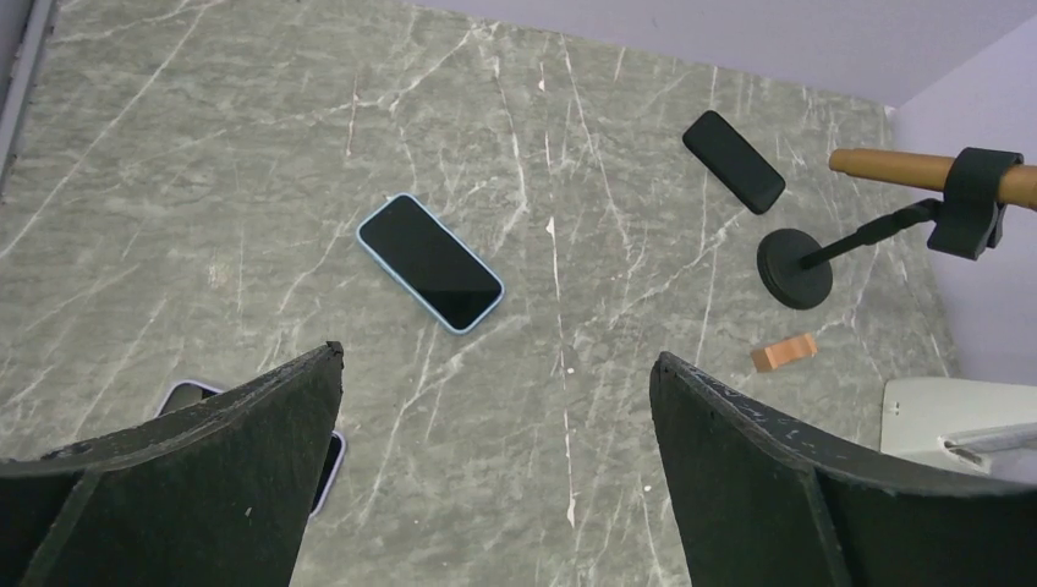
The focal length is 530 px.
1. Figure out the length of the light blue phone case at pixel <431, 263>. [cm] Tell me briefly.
around 15.3 cm
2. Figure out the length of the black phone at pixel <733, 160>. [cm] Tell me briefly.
around 15.1 cm
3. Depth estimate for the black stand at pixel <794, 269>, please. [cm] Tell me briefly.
Somewhere near 67.0 cm.
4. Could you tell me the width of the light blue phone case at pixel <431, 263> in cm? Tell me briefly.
The light blue phone case at pixel <431, 263>: about 7.3 cm.
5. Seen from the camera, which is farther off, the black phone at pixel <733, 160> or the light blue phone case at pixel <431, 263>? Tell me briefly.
My answer is the black phone.
